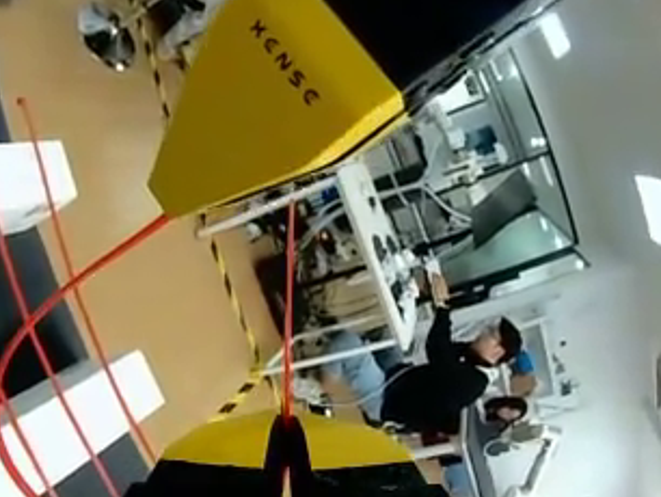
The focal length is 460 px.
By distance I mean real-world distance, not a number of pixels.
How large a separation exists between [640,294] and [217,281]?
4.057m

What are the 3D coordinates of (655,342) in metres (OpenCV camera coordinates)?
(3.188, 0.961, 3.557)

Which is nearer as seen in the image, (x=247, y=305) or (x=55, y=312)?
(x=55, y=312)

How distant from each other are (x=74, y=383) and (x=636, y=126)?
3682mm

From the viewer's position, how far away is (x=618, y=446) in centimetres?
398.5

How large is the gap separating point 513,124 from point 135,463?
575.0cm

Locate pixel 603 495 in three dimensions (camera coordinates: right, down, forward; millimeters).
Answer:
(3223, 2894, 4020)

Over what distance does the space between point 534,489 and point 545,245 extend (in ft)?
12.977

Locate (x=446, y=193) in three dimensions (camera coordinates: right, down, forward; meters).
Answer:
(0.792, -0.367, 3.030)

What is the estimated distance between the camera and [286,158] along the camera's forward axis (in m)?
0.063

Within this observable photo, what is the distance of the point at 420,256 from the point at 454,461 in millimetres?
3527

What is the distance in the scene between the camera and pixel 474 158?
9.138 ft

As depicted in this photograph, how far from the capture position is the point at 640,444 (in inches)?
153.34

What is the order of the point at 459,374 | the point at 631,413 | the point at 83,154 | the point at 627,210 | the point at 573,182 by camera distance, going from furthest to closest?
the point at 573,182
the point at 631,413
the point at 627,210
the point at 459,374
the point at 83,154

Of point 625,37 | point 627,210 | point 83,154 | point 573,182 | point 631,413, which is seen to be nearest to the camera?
point 83,154

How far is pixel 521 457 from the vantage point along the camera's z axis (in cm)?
408.1

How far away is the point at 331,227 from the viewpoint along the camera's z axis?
316.4 cm

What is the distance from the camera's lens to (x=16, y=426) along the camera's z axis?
0.260 m

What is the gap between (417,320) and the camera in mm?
2191

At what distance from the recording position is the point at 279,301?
245.0 cm

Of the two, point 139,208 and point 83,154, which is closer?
point 83,154

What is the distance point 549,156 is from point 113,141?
5232 mm

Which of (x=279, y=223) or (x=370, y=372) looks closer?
(x=370, y=372)
